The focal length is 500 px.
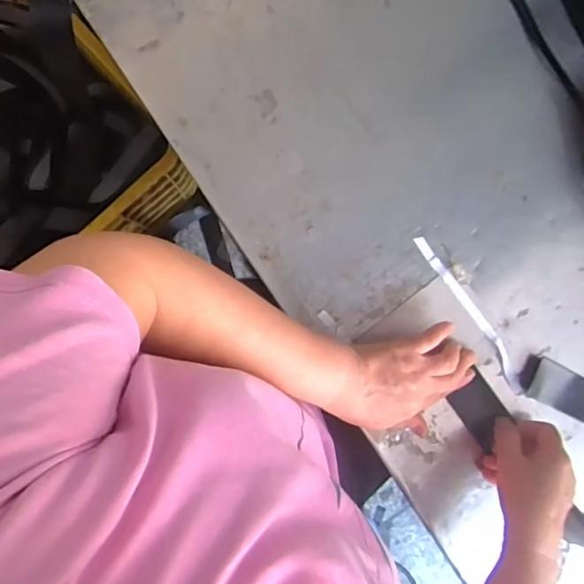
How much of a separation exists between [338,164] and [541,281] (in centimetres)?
22.6

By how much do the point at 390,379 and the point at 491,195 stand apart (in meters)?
0.201

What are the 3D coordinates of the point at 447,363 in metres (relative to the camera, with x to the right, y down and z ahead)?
(0.135, 0.062, 0.432)

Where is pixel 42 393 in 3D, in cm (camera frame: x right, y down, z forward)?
(-9.4, 3.8, 18.6)

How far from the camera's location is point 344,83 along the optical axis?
46.2cm

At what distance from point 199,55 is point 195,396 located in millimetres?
342

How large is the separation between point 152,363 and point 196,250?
0.819 metres

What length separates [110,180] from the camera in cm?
75.8

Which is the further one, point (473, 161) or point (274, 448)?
point (473, 161)

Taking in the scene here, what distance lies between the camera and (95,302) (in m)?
0.247

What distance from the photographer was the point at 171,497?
0.642 feet

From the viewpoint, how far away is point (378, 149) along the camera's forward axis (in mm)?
468

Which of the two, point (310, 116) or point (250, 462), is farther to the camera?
point (310, 116)

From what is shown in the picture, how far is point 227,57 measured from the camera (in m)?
0.463

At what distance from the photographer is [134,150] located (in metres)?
0.751

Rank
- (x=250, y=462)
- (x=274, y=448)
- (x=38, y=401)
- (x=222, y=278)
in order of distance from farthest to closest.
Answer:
(x=222, y=278)
(x=274, y=448)
(x=250, y=462)
(x=38, y=401)

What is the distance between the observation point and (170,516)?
18.9cm

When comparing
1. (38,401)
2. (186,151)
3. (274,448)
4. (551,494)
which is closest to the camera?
(38,401)

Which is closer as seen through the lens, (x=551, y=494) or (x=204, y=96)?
(x=551, y=494)

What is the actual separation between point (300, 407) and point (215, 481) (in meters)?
0.190

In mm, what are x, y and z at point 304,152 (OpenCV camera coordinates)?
(12, -129, 460)

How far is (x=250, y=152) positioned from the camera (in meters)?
0.463

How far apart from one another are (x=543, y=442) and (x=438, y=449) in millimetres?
91
